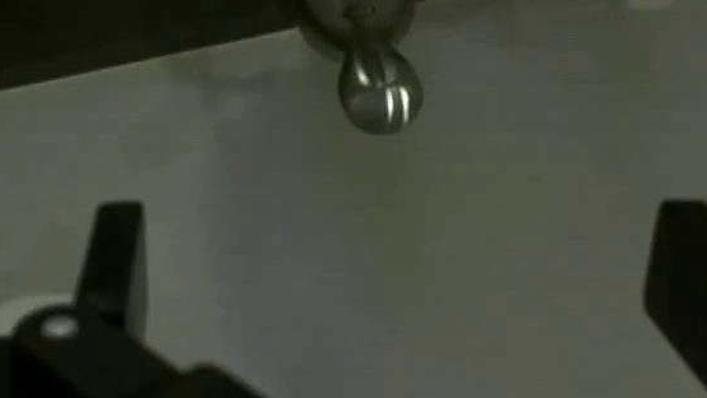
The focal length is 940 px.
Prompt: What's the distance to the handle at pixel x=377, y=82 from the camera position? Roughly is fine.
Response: Close to 0.30m.

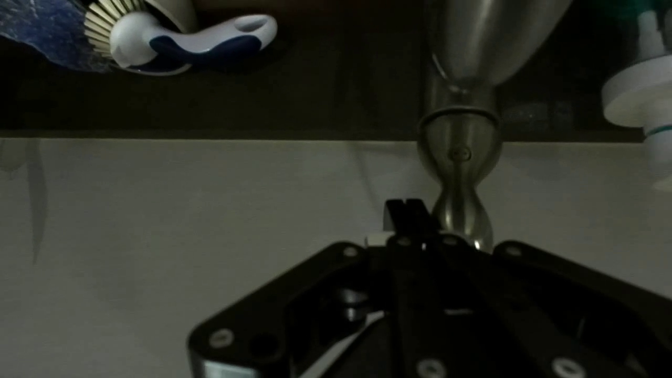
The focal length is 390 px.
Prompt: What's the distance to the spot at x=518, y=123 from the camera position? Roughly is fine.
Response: Close to 0.33m.

